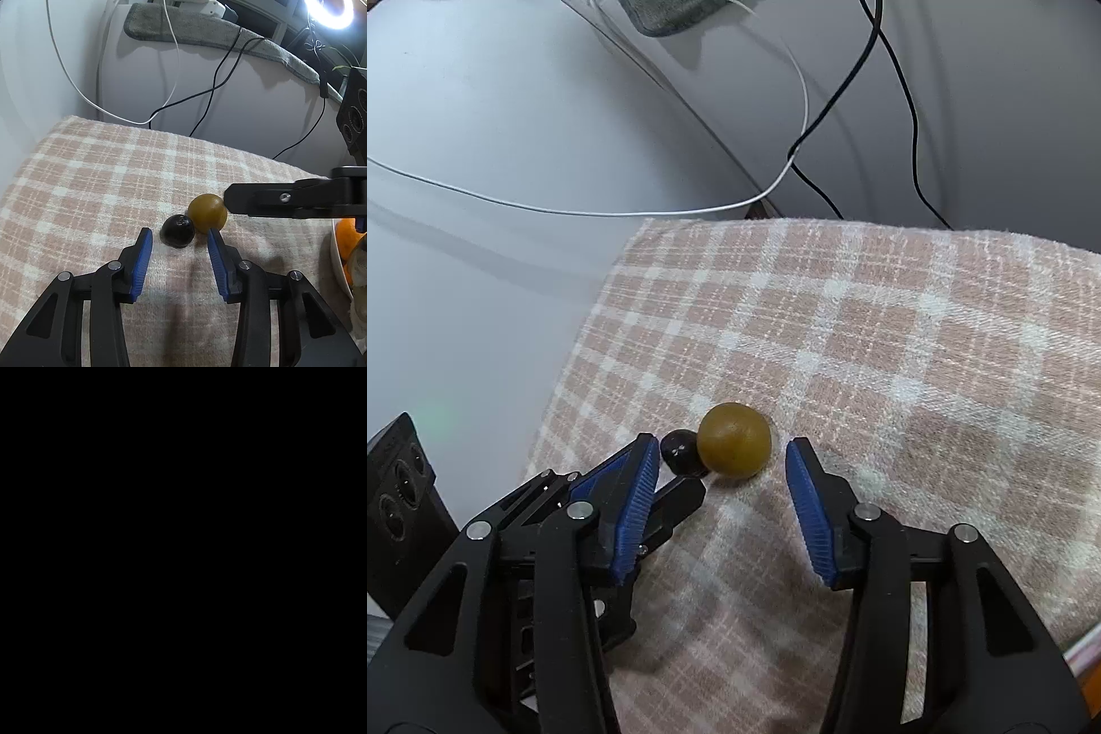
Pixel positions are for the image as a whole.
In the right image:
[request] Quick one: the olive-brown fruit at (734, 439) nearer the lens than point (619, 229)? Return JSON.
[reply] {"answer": true}
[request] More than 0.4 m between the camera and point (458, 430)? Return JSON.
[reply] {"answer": false}
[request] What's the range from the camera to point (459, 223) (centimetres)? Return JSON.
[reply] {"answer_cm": 19}
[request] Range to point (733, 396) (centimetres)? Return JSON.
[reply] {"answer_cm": 18}
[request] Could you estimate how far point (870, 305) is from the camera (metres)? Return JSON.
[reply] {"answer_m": 0.15}
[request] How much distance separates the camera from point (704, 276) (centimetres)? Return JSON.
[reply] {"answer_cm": 22}
